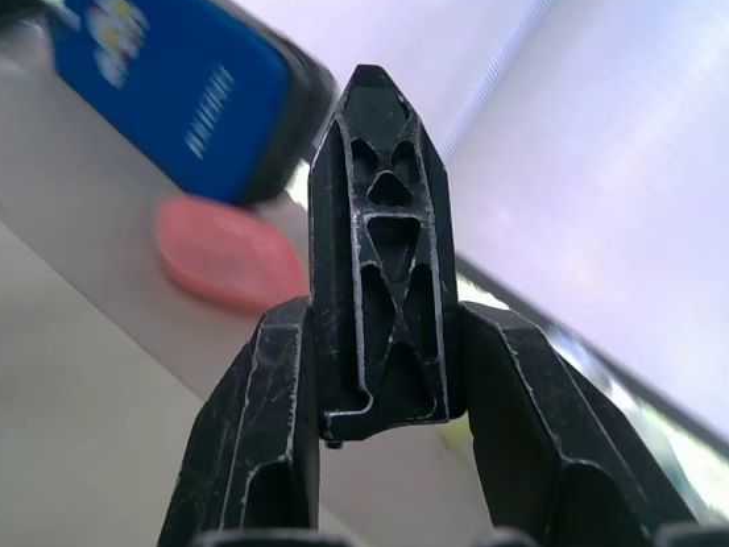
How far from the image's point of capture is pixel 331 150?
10.1cm

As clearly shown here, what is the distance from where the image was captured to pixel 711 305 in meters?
0.70

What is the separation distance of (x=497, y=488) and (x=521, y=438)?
0.01m

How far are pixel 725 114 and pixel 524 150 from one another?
250mm

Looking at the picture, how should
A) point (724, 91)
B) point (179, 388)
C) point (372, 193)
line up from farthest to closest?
point (724, 91)
point (179, 388)
point (372, 193)

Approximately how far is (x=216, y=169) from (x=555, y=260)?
49.3cm

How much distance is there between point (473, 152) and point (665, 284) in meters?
0.32

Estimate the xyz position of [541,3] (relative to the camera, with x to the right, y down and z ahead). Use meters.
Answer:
(0.245, -0.373, 0.704)

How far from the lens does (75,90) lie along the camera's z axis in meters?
0.60

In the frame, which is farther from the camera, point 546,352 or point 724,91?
point 724,91

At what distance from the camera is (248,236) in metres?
0.50

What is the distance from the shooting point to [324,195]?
9.9 cm

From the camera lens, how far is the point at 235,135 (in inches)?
20.33

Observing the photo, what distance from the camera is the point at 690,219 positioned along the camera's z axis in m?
0.70

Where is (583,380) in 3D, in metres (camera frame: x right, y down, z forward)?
(0.030, 0.015, 0.072)

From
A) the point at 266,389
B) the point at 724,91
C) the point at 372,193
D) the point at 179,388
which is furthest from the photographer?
the point at 724,91

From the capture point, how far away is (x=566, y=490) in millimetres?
62

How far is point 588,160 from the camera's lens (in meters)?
0.73

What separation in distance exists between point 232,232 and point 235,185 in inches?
2.52

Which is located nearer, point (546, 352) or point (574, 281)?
point (546, 352)

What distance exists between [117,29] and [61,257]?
319 mm

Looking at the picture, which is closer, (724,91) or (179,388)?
(179,388)

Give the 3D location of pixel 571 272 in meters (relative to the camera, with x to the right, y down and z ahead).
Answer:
(0.298, -0.002, 0.752)
